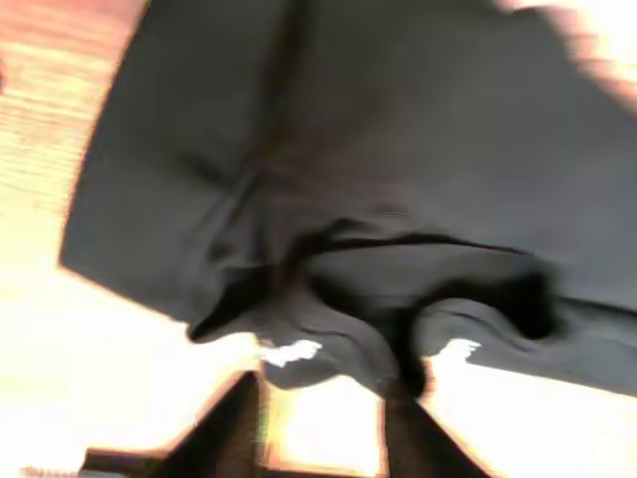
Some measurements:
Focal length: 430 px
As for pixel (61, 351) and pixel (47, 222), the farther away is pixel (61, 351).
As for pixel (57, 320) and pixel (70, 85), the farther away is pixel (57, 320).
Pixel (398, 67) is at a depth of 145 mm.
